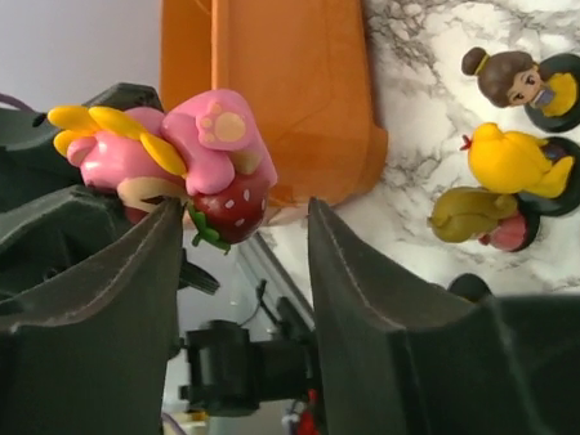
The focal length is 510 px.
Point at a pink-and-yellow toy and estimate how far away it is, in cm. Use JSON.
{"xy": [200, 153], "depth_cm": 13.4}
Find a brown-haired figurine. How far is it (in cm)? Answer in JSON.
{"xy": [554, 89], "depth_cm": 27.7}
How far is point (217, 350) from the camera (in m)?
0.503
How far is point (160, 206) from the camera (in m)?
0.138
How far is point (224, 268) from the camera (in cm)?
83.8
